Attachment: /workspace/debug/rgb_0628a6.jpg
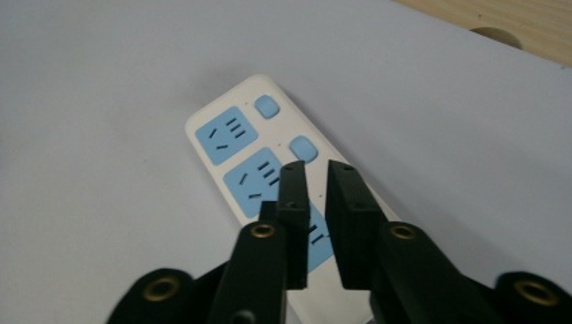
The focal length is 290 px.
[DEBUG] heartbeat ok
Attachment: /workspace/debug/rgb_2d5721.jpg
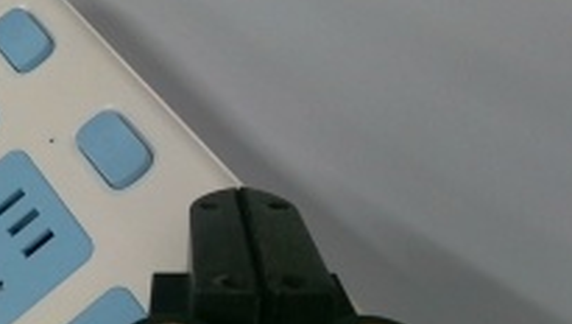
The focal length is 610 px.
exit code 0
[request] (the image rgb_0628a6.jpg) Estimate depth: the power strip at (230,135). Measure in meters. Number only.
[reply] 0.192
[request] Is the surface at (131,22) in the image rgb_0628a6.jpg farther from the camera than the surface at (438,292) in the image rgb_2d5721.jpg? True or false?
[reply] true
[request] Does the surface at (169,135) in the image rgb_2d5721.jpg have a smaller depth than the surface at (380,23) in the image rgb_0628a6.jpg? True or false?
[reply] true
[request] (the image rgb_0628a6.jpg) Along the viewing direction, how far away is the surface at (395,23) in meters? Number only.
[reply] 0.244
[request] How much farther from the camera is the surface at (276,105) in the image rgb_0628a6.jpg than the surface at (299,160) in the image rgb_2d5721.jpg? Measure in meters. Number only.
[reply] 0.037
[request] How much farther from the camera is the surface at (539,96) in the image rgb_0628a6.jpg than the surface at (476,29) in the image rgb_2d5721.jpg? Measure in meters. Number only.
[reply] 0.026
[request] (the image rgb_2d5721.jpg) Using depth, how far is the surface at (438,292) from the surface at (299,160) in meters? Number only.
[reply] 0.045
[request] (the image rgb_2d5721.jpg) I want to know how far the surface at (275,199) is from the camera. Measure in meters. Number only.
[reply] 0.099
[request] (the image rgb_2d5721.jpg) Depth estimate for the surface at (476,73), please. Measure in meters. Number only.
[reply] 0.163
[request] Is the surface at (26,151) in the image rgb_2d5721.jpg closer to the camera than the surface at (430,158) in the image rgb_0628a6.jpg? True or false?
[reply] true
